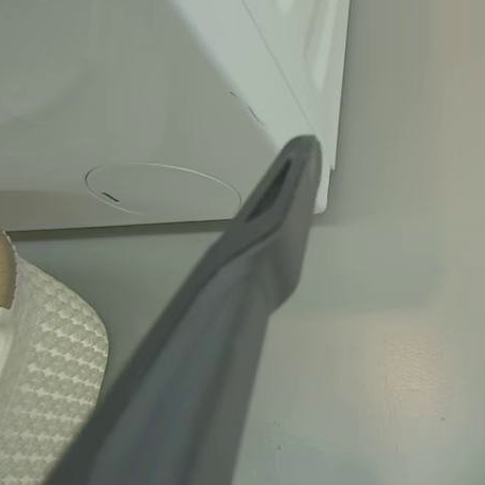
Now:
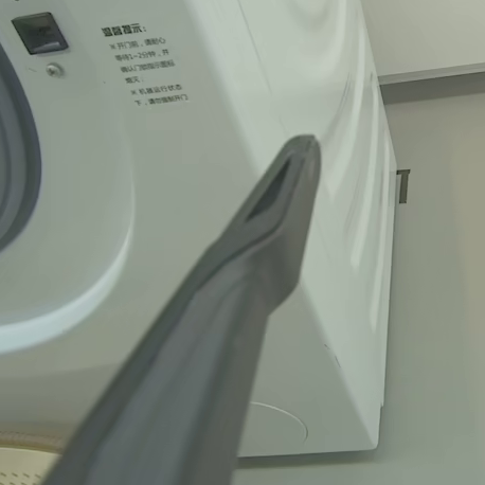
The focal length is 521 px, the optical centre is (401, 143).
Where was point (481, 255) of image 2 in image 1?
[454, 15]
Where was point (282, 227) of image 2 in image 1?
on the gripper
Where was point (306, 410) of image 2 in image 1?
[231, 176]
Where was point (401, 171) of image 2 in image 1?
out of view
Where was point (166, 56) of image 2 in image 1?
out of view
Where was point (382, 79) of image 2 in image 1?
out of view
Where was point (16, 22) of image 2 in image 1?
out of view
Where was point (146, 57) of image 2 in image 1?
out of view
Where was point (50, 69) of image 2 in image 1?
out of view
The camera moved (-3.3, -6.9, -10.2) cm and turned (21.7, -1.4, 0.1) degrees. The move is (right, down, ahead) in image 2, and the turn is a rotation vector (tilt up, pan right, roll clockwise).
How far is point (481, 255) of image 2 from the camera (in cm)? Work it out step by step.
Match in image 1: (454, 15)
Lens distortion: small
With the camera's turn undone = (454, 15) rotated by (-21.7, 1.4, -0.1) degrees = (466, 215)
Parallax in y = 215 - 255 = -40 px
Pixels from centre = 215 - 143 = 72 px
Depth = (focal length * move down - pixels from centre * move ahead) / parallax = (521 * (-6.9) - 72 * (-10.2)) / (-40) = (-3594.9 - (-734.4)) / (-40) = -2860.5 / (-40) = 71.5 cm
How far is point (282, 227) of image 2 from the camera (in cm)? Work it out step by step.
Match in image 1: it moves with the camera, so can't triangulate
Depth ~ 8.8 cm
